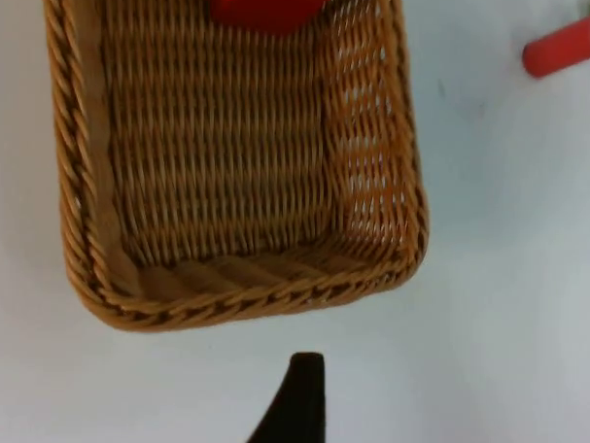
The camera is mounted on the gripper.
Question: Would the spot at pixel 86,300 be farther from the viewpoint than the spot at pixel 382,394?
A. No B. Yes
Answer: A. No

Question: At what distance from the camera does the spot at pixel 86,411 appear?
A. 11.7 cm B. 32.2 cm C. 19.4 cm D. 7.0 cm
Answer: B. 32.2 cm

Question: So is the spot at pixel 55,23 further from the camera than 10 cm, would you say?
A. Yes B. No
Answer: A. Yes

